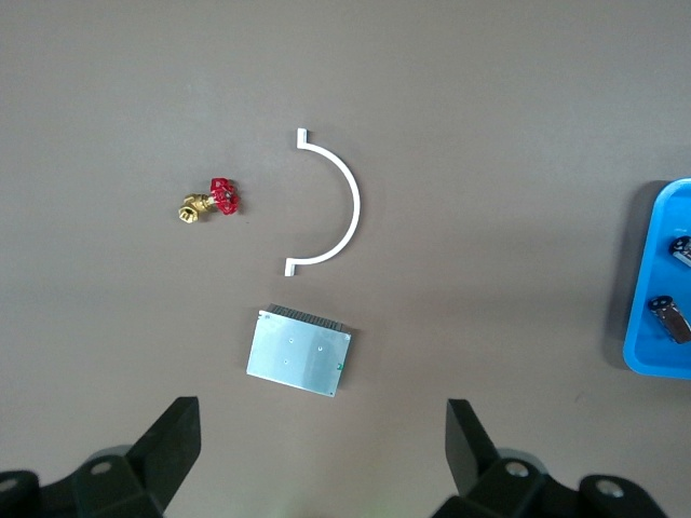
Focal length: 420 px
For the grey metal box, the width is thirteen centimetres.
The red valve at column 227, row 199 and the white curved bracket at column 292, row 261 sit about twelve centimetres from each other.
